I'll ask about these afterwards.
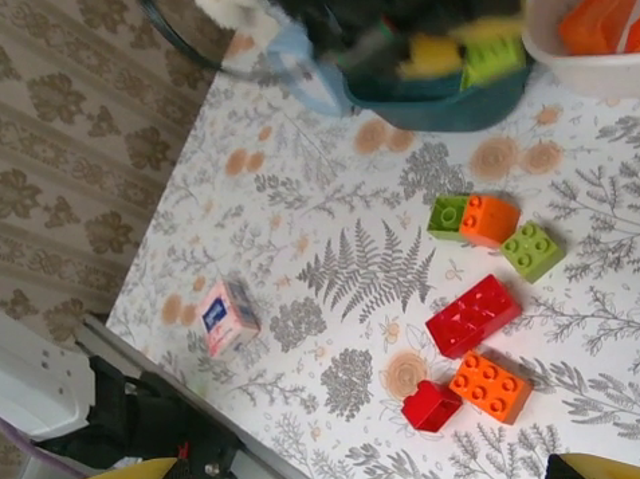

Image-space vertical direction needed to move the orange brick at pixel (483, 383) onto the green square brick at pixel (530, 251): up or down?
Up
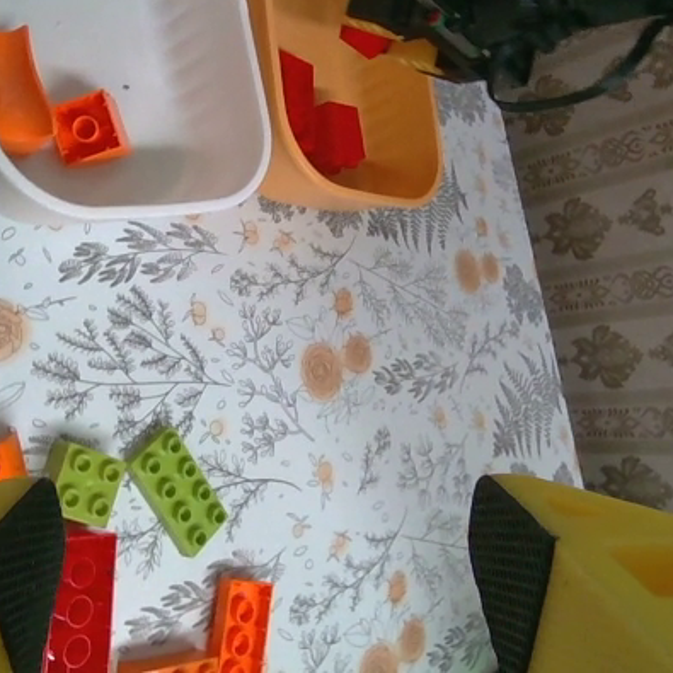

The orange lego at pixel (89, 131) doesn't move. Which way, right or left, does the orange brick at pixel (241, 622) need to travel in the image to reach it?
Left
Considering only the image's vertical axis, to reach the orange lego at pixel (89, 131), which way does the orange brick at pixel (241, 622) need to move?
Up
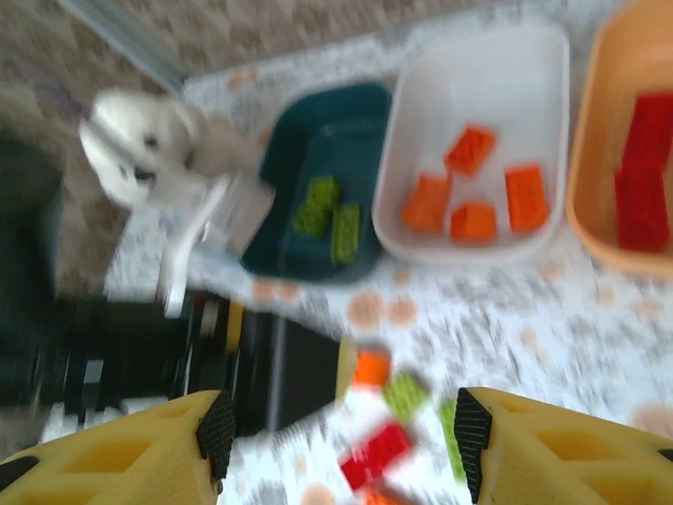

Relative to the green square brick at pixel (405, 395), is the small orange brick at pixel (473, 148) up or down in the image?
Up
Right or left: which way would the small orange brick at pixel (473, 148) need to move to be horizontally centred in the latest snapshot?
Left
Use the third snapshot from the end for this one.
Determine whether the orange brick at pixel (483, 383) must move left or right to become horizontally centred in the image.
Left
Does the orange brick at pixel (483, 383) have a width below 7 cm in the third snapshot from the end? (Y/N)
Y
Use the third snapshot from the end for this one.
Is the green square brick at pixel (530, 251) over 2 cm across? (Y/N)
Y
